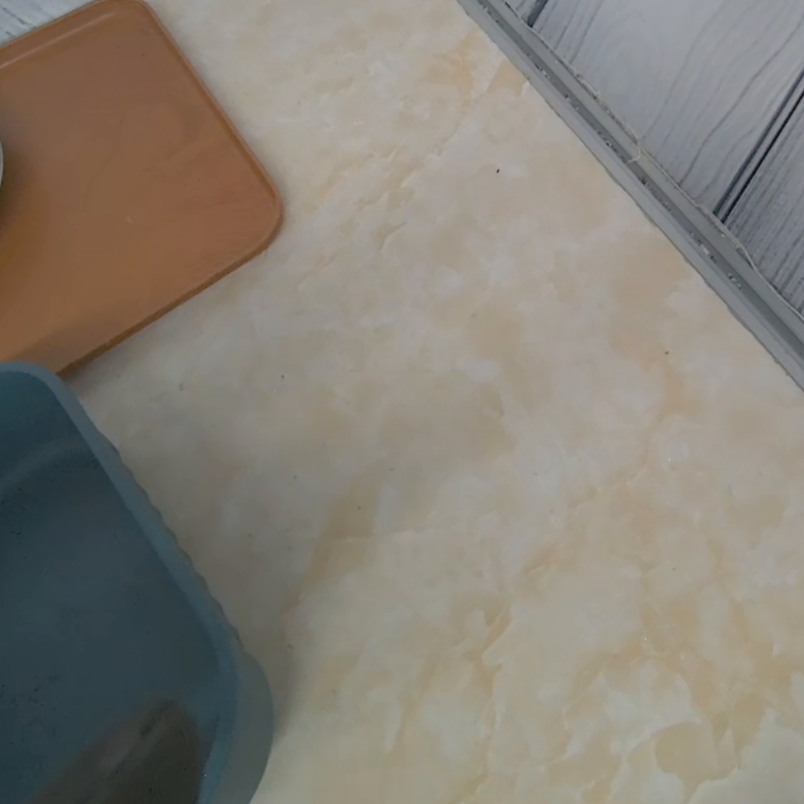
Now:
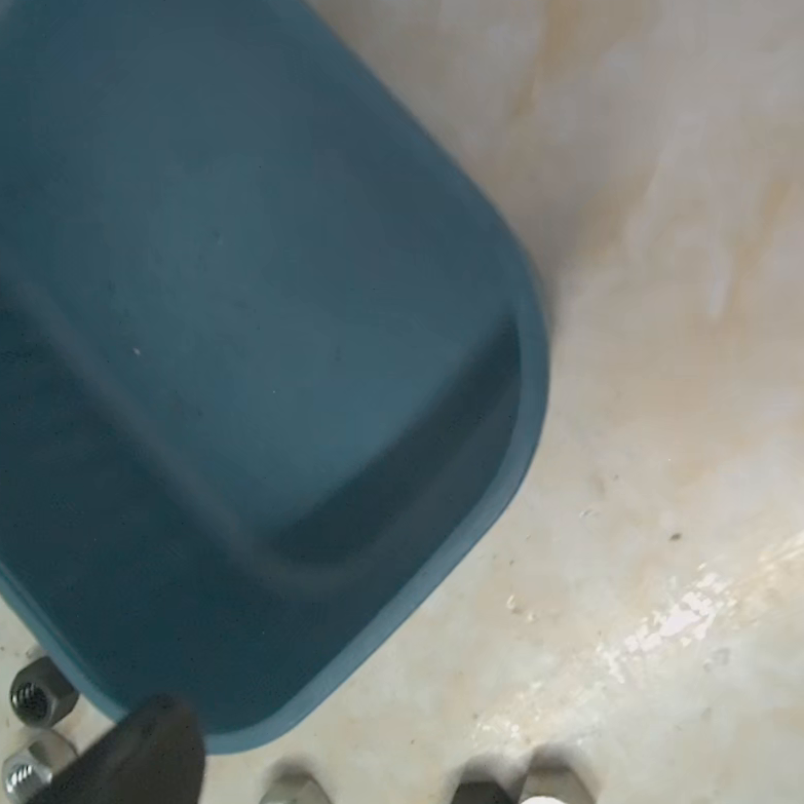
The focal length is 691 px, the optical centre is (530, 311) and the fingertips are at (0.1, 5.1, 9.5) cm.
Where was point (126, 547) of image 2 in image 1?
out of view
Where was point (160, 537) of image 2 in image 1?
out of view
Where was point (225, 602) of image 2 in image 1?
out of view
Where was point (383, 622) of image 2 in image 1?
out of view
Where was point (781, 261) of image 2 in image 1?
[429, 713]
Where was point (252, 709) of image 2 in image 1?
out of view
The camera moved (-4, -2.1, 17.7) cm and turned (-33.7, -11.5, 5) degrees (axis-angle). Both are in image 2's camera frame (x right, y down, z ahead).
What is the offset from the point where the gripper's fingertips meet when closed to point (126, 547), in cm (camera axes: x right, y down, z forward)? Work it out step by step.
In image 1: out of view, so can't triangulate
Estimated depth ~ 22.4 cm
Right of the camera ~ -13.1 cm
Down from the camera ~ 7.1 cm
From the fingertips = (right, down, depth) - fingertips = (-13.1, 7.1, 22.4) - (0.1, 5.1, 9.5) = (-13.2, 2.0, 12.9) cm
Between the fingers? no
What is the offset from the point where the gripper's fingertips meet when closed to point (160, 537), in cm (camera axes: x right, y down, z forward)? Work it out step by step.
In image 1: out of view, so can't triangulate
Estimated depth ~ 23.6 cm
Right of the camera ~ -12.6 cm
Down from the camera ~ 7.2 cm
From the fingertips = (right, down, depth) - fingertips = (-12.6, 7.2, 23.6) - (0.1, 5.1, 9.5) = (-12.7, 2.1, 14.1) cm
Between the fingers? no
